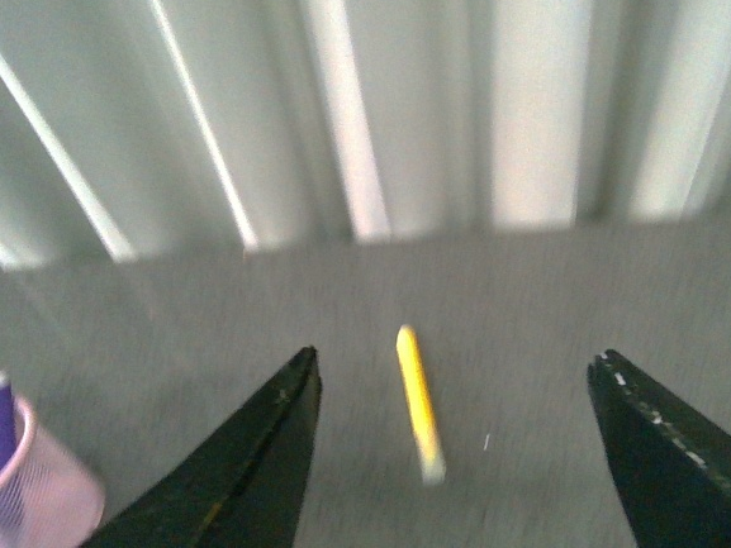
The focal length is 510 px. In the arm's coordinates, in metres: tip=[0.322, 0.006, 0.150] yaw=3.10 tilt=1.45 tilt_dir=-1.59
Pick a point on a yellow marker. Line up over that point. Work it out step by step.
Yellow marker: at (417, 403)
Going straight down, the gripper lands: below the picture
Gap right in the picture ~ -0.036 m
Gap up in the picture ~ 0.175 m
Picture right, in the arm's axes = (cos(yaw), sin(yaw)) = (cos(3.10), sin(3.10)) = (-0.999, 0.042)
Picture up, in the arm's axes = (-sin(yaw), cos(yaw)) = (-0.042, -0.999)
Move = gap right * picture right + gap up * picture up = -0.036 * (-0.999, 0.042) + 0.175 * (-0.042, -0.999) = (0.029, -0.176) m
New position = tip + move = (0.322, 0.006) + (0.029, -0.176) = (0.351, -0.170) m
Distance to move = sqrt(0.029**2 + (-0.176)**2) = 0.178 m
Lined up before moving (within 0.02 m)? 0.178 >= 0.02, so no
